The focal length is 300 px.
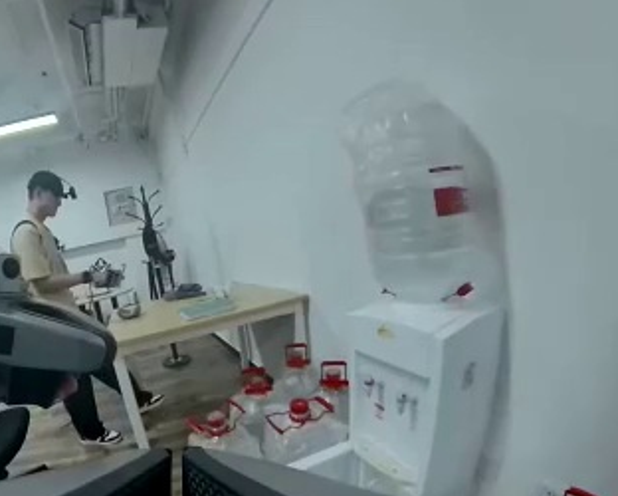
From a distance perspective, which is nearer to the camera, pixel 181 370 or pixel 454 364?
pixel 454 364

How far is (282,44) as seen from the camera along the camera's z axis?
1367 mm

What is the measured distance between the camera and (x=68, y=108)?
9.907ft

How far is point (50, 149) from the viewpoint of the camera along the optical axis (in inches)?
130.60

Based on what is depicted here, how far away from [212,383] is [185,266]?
1.97m

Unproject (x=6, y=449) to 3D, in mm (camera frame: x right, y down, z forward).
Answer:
(-1091, 764, 574)

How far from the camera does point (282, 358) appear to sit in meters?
1.83

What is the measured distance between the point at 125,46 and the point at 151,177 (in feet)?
7.95

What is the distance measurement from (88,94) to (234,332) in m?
3.22

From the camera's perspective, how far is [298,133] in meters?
1.42

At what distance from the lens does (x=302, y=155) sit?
56.43 inches

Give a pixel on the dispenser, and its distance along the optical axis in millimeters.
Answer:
(418,385), 677 millimeters

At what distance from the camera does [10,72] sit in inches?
78.58

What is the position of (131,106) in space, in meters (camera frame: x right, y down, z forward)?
(-2.153, -2.010, 3.431)

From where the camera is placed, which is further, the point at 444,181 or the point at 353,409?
the point at 353,409

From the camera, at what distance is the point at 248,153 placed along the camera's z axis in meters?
1.85

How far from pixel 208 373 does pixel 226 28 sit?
255.7 cm

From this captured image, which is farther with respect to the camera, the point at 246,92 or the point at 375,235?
the point at 246,92
